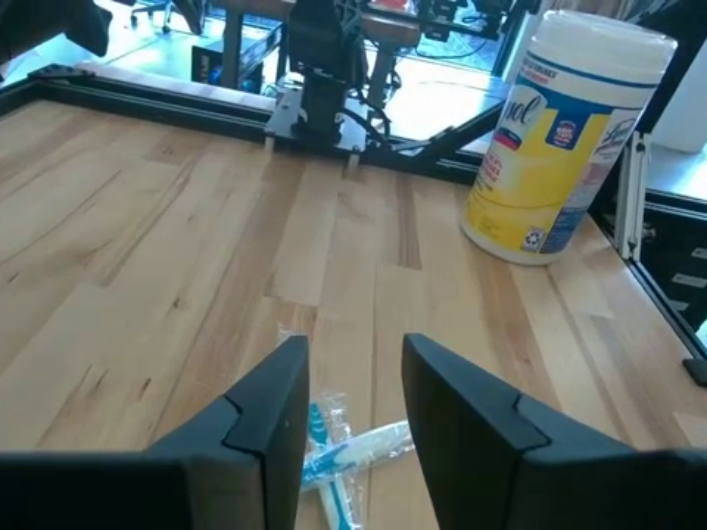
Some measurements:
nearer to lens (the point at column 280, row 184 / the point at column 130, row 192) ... The point at column 130, row 192
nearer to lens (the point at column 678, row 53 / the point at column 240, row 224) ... The point at column 240, row 224
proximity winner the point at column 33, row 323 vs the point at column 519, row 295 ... The point at column 33, row 323
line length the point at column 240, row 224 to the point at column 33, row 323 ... 19.3 cm
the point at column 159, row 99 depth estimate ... 63.2 cm
